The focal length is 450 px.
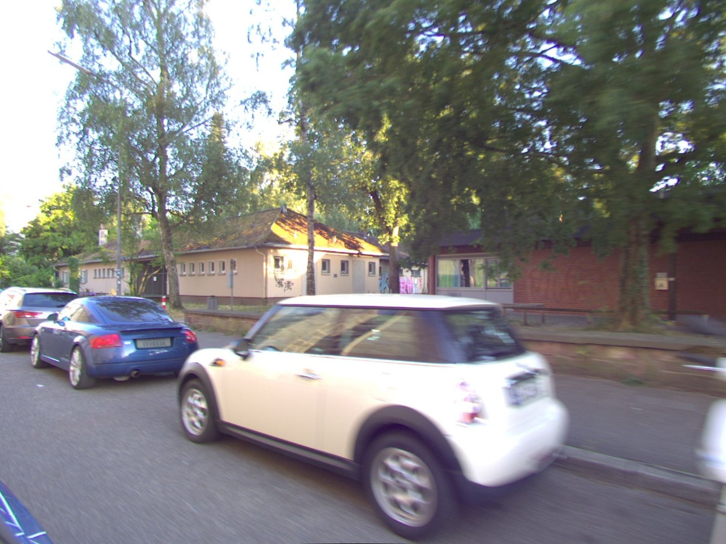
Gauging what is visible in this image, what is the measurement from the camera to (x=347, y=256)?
92.7 feet

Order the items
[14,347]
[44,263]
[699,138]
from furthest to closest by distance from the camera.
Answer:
[44,263]
[14,347]
[699,138]

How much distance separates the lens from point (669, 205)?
280 inches

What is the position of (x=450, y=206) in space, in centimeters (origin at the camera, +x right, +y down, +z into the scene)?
(186, -135, 961)

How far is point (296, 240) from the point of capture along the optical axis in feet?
83.4

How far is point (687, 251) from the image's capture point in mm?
16627

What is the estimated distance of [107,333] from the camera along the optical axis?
6.37 meters

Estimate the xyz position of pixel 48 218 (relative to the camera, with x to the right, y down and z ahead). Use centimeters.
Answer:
(-3927, -652, 5613)

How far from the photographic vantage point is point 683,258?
16705mm

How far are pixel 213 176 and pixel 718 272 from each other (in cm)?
1811

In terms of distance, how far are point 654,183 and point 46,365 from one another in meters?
10.6

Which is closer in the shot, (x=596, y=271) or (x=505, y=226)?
(x=505, y=226)

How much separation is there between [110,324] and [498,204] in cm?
944

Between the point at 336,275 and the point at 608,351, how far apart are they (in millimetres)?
21968

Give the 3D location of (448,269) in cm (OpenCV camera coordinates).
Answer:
(451, -14, 2373)

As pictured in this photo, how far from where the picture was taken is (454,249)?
1031cm

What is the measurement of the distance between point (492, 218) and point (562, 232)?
3.07 meters

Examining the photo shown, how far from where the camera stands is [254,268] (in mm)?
24566

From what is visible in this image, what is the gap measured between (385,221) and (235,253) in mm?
8955

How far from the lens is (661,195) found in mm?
6836

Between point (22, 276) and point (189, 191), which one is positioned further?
point (22, 276)

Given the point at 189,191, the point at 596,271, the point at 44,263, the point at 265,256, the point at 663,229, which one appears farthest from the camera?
the point at 44,263

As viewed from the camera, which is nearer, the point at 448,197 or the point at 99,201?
the point at 448,197
